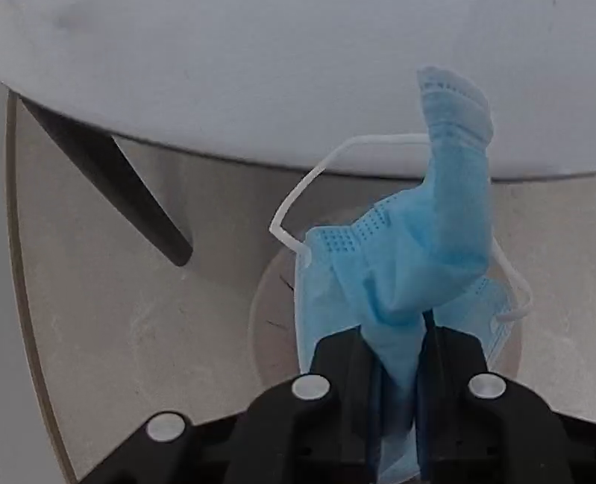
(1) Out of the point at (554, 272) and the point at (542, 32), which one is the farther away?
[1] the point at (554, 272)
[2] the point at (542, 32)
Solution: 1
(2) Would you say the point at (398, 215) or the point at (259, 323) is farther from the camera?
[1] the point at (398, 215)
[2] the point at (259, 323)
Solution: 2
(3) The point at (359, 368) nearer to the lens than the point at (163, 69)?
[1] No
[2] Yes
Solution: 2
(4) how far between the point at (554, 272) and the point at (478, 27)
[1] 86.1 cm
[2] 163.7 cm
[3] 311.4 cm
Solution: 1
